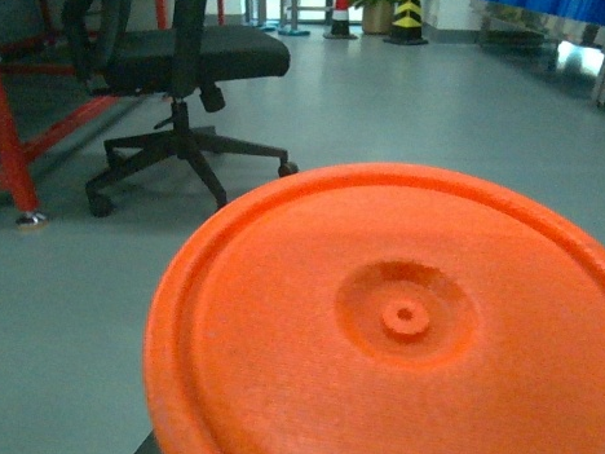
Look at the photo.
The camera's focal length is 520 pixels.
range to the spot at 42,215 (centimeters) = 140
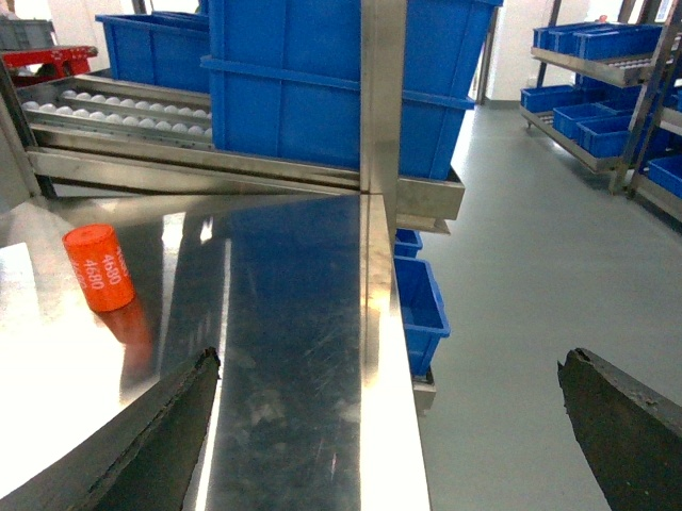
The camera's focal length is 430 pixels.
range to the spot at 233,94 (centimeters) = 76
